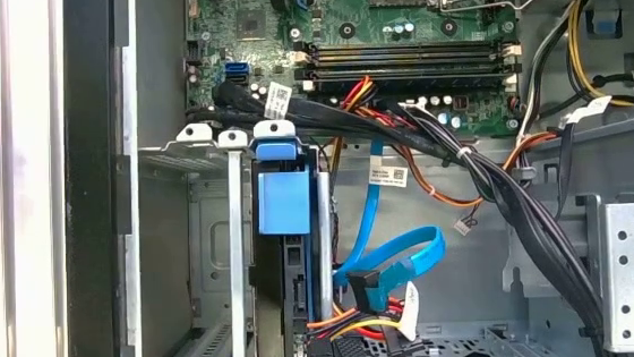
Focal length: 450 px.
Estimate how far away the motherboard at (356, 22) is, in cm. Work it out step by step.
Real size ≈ 24.2 cm
Endpoints: (187, 22), (515, 22)
Size in the image = 515 - 187 = 328 px
Depth = focal length × real size / size in the image = 450 × 24.2 / 328 = 33.2 cm
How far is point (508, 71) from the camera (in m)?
0.313
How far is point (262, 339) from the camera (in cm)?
19.2
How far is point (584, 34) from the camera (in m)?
0.336
